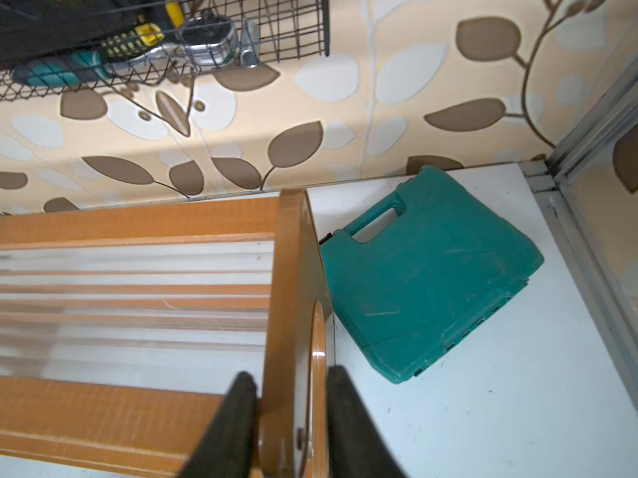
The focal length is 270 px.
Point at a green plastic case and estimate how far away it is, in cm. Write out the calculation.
Location: (428, 269)
Edge pixels: (345, 328), (491, 210)
Apparent size = sqrt((491 - 345)**2 + (328 - 210)**2) = 188 px
Real size ~ 24.0 cm
Distance from the camera = focal length * real size / apparent size = 270 * 24.0 / 188 = 34.5 cm
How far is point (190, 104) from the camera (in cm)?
36.3
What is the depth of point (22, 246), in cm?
15.7
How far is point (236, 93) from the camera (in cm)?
35.0
